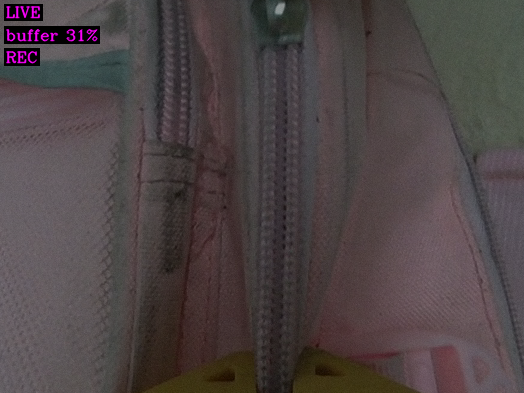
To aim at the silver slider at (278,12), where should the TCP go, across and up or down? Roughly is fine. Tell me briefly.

0.00 m right and 0.07 m up.

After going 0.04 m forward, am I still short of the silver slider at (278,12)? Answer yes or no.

no

